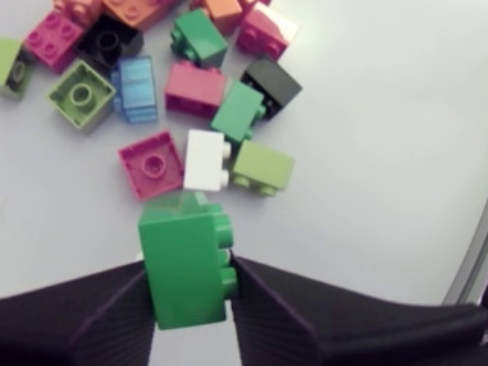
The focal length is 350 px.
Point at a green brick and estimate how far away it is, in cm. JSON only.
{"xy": [185, 267], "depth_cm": 8.9}
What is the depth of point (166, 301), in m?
0.089
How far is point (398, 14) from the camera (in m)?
0.243
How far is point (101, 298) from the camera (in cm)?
6.3
